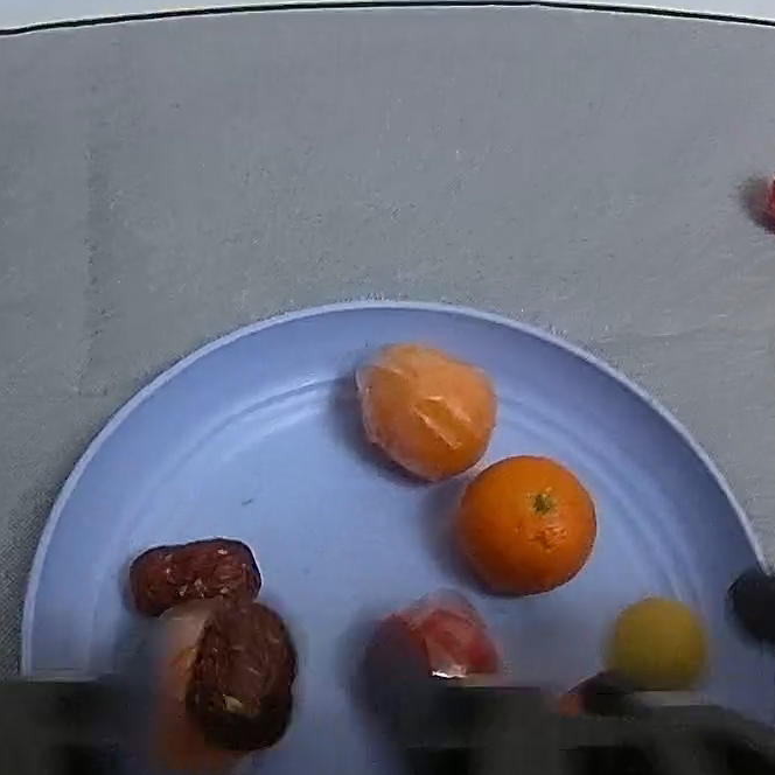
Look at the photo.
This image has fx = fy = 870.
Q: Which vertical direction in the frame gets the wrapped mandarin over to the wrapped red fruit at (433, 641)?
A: down
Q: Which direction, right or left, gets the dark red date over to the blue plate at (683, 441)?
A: right
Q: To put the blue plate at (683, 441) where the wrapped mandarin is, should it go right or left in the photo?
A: left
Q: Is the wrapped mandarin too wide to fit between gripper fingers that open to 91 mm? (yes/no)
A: no
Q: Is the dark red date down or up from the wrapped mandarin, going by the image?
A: down
